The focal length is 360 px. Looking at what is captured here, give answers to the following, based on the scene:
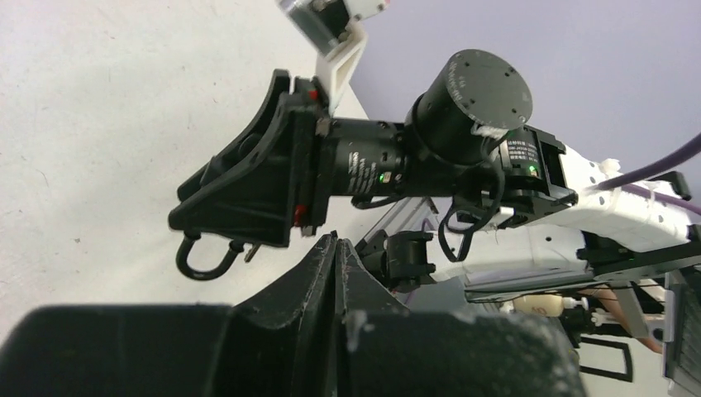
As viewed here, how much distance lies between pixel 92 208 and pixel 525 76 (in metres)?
0.689

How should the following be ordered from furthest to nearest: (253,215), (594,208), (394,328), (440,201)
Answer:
(440,201) > (594,208) > (253,215) > (394,328)

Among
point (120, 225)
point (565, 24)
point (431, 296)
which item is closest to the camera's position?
point (120, 225)

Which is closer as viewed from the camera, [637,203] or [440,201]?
[637,203]

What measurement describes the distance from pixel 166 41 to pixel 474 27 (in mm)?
515

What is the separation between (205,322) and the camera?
0.116 ft

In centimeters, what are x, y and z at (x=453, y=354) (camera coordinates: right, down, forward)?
(0.9, 1.3, 3.1)

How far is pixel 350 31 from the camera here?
19.7 centimetres

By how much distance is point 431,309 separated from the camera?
748mm

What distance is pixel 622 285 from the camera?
0.701 m

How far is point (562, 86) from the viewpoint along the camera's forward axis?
62.3 cm

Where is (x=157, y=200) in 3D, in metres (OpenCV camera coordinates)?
(-0.226, -0.003, 0.420)

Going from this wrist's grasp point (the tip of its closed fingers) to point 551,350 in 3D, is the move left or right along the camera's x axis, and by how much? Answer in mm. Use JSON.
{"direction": "right", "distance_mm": 23}

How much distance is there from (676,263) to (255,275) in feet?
1.563

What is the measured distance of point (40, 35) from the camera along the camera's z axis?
0.383 metres

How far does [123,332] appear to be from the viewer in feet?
0.106

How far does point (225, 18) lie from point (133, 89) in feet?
0.717

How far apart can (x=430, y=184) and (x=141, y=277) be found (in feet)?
1.073

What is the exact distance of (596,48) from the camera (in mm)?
576

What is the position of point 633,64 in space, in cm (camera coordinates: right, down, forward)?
(45.6, -22.0, 56.5)

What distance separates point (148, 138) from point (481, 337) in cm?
48.4

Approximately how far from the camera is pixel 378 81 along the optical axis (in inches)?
30.82

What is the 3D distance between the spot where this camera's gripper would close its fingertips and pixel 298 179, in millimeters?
78

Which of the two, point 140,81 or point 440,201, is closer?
point 140,81

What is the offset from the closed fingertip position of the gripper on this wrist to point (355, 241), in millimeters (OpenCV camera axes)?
(18, 53, 495)

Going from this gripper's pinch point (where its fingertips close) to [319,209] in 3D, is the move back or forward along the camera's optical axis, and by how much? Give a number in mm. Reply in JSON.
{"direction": "forward", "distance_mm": 86}

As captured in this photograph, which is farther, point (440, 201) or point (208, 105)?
point (440, 201)
